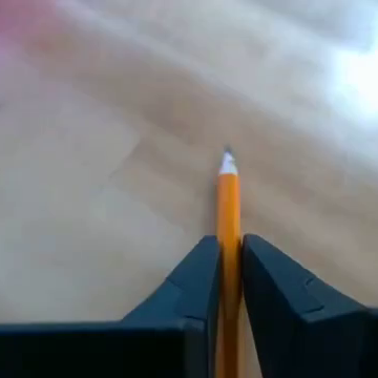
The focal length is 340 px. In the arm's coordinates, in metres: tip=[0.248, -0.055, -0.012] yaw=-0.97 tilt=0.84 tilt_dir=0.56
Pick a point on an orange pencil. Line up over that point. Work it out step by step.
Orange pencil: pixel (228, 200)
Where the gripper would land: (224, 262)
Offset right in the picture ≈ 0.002 m
Offset up in the picture ≈ 0.022 m
Picture right, in the arm's axes = (cos(yaw), sin(yaw)) = (cos(-0.97), sin(-0.97)) = (0.565, -0.825)
Picture up, in the arm's axes = (-sin(yaw), cos(yaw)) = (0.825, 0.565)
Move = offset right * picture right + offset up * picture up = 0.002 * (0.565, -0.825) + 0.022 * (0.825, 0.565) = (0.019, 0.011) m
New position = tip + move = (0.248, -0.055) + (0.019, 0.011) = (0.267, -0.044) m
Length of the move = sqrt(0.019^2 + 0.011^2) = 0.022 m
Lined up to begin with (within 0.02 m)? 0.022 >= 0.02, so no
